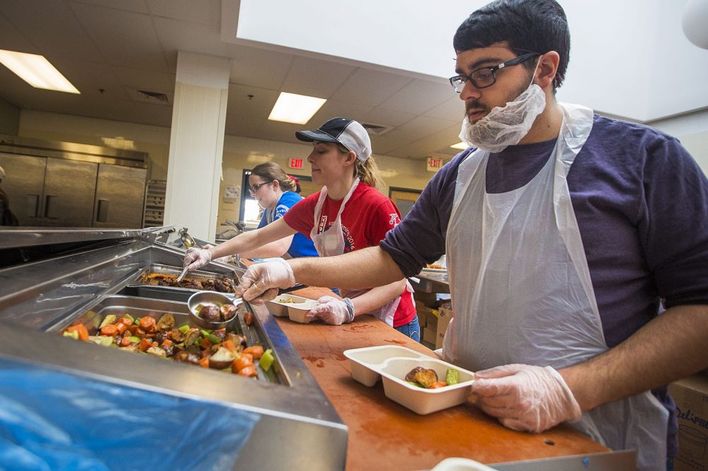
Judging by the image, how wide do you think the latex glove at (524, 397) is in centimetres? Answer in JSON.

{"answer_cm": 10.1}

between the metal pan at (181, 318) and the tray of roasted vegetables at (177, 341) which is further from camera
Answer in JSON.

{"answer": "metal pan"}

Can you measure the metal pan at (181, 318) to the latex glove at (524, 397) in centimetres? Answer in JSON.

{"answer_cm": 73.5}

